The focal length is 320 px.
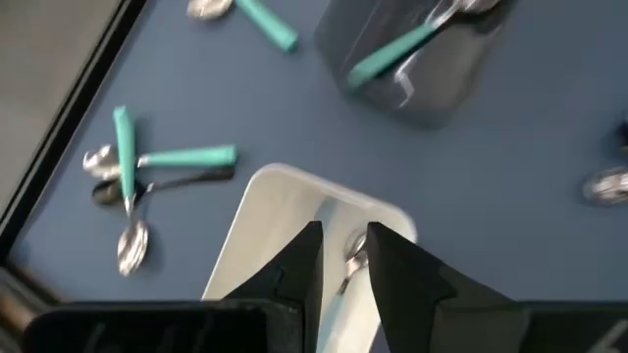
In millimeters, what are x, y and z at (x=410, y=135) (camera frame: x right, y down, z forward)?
(95, -45, 323)

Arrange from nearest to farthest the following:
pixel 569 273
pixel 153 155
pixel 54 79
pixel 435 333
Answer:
1. pixel 435 333
2. pixel 569 273
3. pixel 153 155
4. pixel 54 79

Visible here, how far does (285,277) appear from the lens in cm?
6.7

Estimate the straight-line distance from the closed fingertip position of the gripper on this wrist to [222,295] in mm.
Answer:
207

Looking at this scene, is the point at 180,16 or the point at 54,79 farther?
the point at 54,79

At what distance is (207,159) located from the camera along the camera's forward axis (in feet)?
1.156

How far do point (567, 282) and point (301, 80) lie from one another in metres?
0.322

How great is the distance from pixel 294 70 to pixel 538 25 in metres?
0.252

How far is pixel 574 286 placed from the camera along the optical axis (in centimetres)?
27.4

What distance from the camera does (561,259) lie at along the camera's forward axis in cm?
27.9

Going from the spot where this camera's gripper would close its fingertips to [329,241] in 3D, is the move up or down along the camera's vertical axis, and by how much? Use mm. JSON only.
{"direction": "down", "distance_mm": 43}

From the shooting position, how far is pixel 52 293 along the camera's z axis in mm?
384

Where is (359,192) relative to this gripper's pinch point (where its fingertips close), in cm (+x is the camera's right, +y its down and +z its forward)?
(3.3, -0.6, 21.5)

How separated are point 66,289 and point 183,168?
20.9cm

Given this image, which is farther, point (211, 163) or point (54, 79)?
point (54, 79)

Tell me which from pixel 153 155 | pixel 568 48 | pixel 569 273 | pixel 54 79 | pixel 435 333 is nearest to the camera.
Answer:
pixel 435 333

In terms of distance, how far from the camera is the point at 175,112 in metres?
0.385

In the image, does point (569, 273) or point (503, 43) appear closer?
point (569, 273)

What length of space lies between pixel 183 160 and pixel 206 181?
1.43 inches

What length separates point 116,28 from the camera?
0.407 meters

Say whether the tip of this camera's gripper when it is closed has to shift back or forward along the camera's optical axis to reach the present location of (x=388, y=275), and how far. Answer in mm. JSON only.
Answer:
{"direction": "back", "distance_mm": 29}

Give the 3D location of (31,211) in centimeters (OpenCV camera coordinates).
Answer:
(-37.1, 4.1, 40.9)

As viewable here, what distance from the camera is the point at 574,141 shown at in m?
0.290

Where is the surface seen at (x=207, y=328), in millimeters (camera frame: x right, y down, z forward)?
(-12, 17, 35)

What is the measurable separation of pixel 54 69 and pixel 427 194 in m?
0.551

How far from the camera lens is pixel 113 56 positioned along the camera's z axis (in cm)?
41.4

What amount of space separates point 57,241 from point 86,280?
6.8 centimetres
